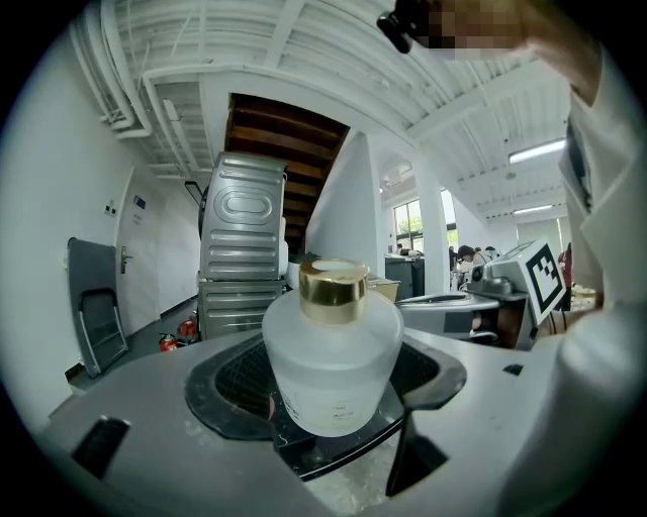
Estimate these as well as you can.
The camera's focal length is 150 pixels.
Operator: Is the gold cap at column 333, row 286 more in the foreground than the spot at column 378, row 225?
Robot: Yes
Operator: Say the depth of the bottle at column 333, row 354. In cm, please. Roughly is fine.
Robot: 6
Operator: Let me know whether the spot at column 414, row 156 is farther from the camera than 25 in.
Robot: Yes
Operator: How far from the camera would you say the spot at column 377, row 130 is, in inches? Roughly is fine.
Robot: 50
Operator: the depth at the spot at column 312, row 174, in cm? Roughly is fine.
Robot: 175
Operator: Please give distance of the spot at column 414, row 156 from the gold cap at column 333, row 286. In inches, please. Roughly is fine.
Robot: 89
